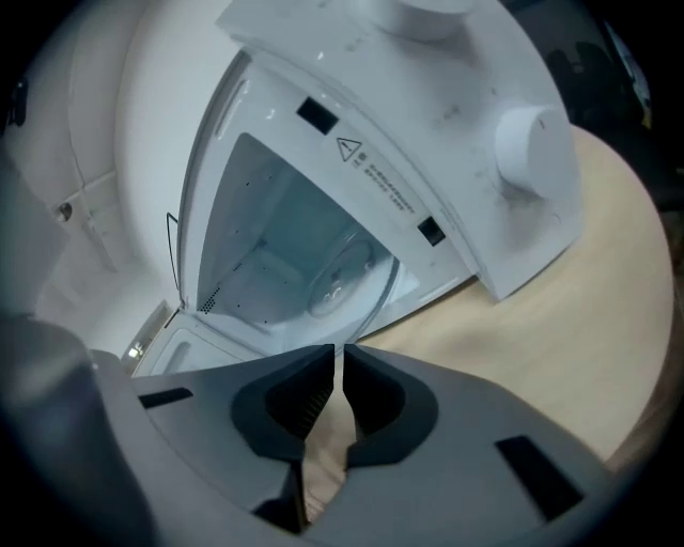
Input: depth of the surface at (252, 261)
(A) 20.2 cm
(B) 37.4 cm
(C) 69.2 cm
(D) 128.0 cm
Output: (B) 37.4 cm
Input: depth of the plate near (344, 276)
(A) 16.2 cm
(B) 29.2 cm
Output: (B) 29.2 cm
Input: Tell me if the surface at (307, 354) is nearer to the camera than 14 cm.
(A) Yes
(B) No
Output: (A) Yes
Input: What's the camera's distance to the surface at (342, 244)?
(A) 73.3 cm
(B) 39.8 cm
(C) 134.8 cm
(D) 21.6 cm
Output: (B) 39.8 cm
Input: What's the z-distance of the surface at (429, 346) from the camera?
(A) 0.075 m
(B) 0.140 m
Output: (B) 0.140 m
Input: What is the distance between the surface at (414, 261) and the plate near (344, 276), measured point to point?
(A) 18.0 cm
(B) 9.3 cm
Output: (A) 18.0 cm
